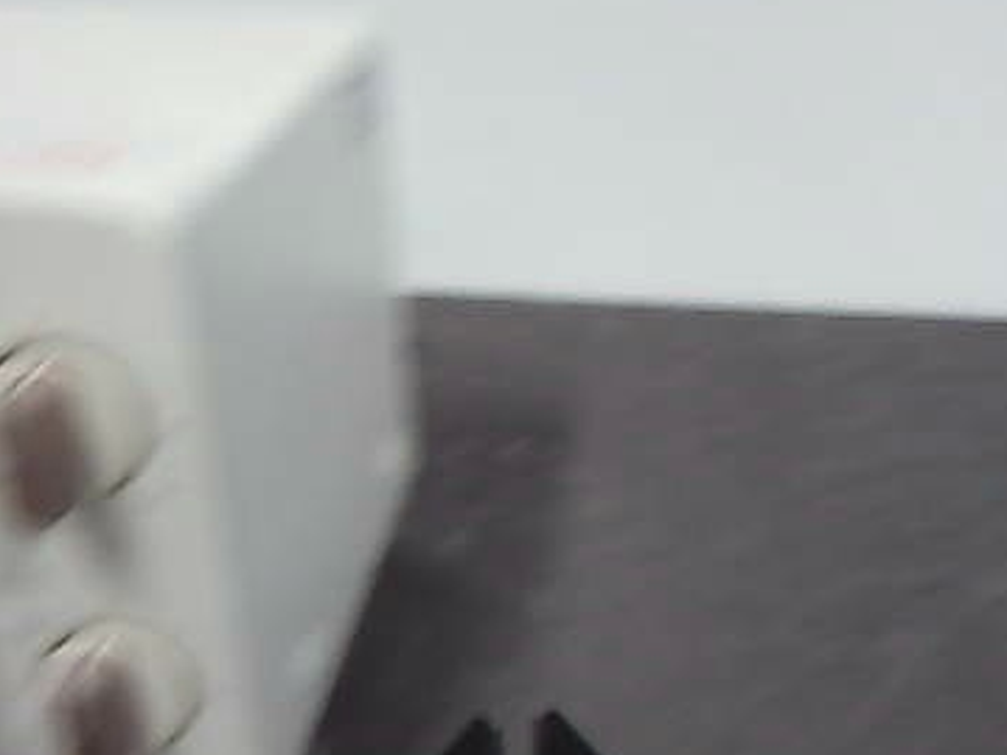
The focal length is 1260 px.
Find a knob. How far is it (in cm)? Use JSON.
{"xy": [68, 419], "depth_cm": 26.4}
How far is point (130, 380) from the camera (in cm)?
26.5
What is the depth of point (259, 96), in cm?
32.3
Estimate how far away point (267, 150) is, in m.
0.298
